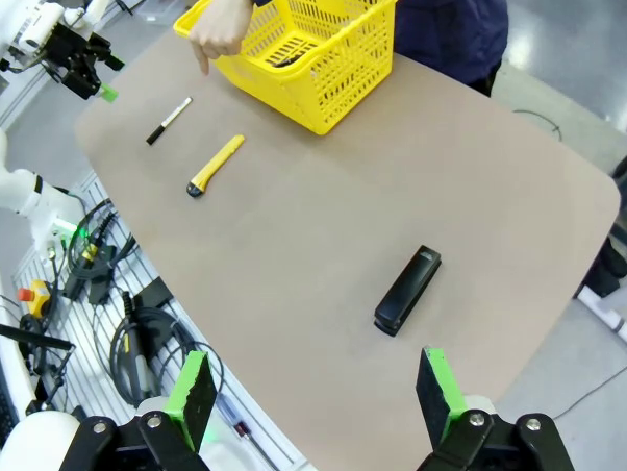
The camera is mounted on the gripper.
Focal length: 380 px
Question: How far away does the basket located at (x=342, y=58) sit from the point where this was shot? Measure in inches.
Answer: 19.9 in, roughly.

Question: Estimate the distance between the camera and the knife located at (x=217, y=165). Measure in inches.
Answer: Around 26.7 in.

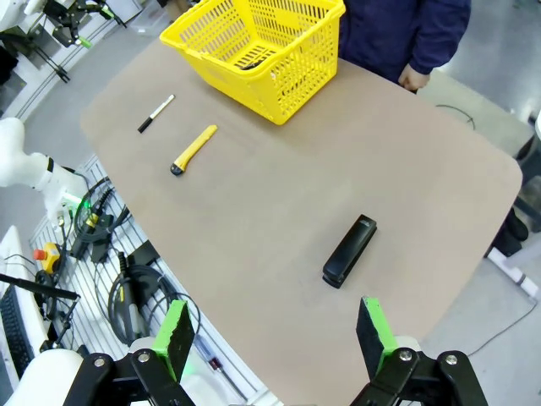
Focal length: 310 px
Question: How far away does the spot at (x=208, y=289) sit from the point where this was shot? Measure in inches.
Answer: 22.7 in, roughly.

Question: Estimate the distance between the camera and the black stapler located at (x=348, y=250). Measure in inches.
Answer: Around 17.3 in.

